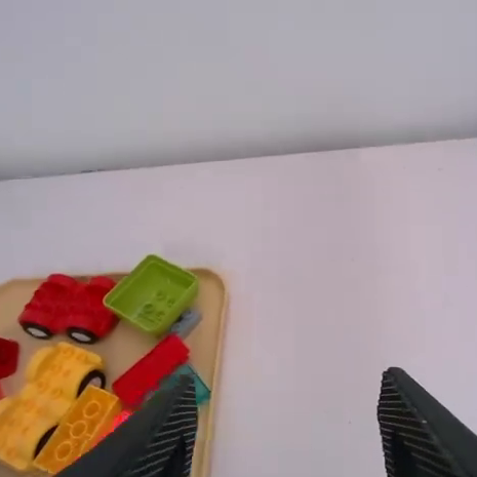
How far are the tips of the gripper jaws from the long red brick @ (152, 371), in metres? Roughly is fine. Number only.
0.26
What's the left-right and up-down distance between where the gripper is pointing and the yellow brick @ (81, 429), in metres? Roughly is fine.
0.16 left, 0.19 down
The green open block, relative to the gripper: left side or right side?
left
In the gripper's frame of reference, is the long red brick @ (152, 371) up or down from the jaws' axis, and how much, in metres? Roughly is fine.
0.16 down
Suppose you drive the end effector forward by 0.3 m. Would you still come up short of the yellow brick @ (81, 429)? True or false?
False
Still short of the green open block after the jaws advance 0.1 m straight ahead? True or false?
True
